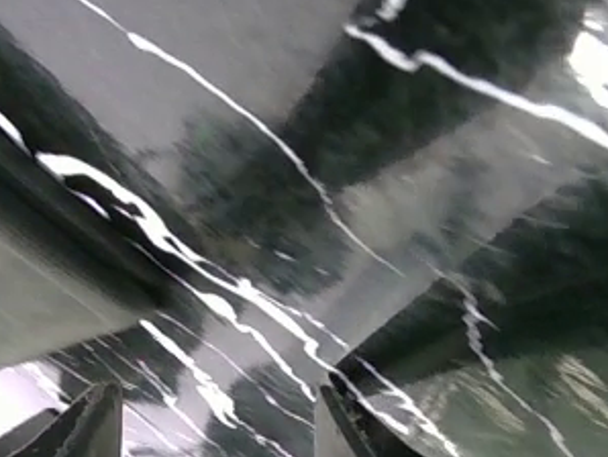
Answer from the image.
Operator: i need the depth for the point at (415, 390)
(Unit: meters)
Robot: It's roughly 0.128 meters from the lens.
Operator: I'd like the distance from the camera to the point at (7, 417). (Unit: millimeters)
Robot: It's 506 millimeters away.
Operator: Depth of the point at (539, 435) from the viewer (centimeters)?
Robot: About 11.7 centimeters from the camera.
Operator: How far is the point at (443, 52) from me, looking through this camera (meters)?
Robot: I'd say 0.073 meters.
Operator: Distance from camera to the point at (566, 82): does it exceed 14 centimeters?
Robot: No.
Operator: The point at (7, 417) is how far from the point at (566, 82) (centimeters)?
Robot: Somewhere around 50.8 centimeters.
